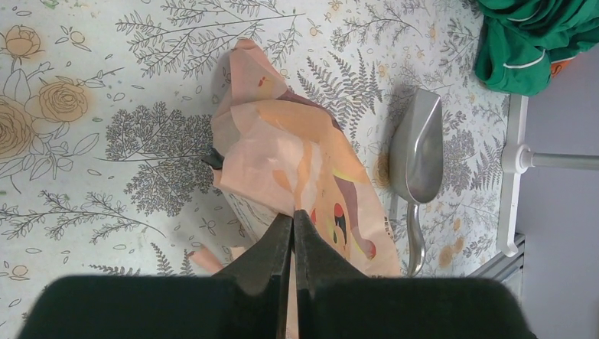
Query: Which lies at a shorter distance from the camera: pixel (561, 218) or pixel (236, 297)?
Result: Pixel (236, 297) is nearer.
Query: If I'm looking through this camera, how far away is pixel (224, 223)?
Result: Roughly 29.5 cm from the viewpoint.
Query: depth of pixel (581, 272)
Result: It's roughly 64.5 cm from the lens.
